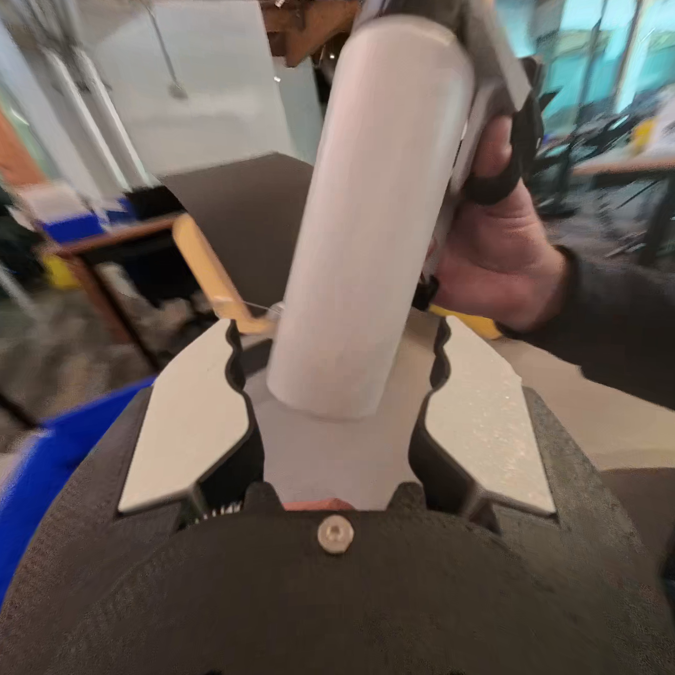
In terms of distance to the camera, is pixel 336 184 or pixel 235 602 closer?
pixel 235 602

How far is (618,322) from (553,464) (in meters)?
0.231

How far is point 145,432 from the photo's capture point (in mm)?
71

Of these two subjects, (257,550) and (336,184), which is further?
(336,184)

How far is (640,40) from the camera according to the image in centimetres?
406.2

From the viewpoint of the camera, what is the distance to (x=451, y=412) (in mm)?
76

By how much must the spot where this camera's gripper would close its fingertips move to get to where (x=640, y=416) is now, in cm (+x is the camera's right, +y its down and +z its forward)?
(39.8, 11.4, 22.9)

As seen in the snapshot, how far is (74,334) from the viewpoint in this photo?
115.36 inches

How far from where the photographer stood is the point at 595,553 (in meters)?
0.050

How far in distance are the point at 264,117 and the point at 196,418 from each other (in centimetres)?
529.0

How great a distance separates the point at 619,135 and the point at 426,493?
513.3 centimetres

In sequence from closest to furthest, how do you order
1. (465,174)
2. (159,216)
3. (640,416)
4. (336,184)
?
1. (336,184)
2. (465,174)
3. (640,416)
4. (159,216)

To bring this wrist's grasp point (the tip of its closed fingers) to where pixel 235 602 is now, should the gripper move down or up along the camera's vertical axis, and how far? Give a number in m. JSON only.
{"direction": "down", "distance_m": 0.049}

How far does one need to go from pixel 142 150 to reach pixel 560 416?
4793 mm

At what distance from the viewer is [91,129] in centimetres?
307.4

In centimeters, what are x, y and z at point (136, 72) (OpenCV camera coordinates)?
(-231.8, -306.0, 326.7)

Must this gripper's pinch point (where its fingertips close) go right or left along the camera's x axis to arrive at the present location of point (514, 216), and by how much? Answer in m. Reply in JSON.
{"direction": "right", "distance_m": 0.117}

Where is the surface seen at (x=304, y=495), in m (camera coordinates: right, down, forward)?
(-0.043, 0.204, 0.365)

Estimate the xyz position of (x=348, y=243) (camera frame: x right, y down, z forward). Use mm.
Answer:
(5, -43, 130)

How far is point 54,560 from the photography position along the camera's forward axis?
1.94 inches

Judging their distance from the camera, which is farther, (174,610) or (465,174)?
(465,174)

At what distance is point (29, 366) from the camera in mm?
2464

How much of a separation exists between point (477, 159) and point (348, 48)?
8.5cm

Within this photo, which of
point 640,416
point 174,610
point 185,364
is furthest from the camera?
point 640,416

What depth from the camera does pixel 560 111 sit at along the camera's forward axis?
4.261 metres

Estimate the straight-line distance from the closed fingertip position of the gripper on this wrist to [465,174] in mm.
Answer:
111

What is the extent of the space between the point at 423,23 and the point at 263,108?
521.1 centimetres
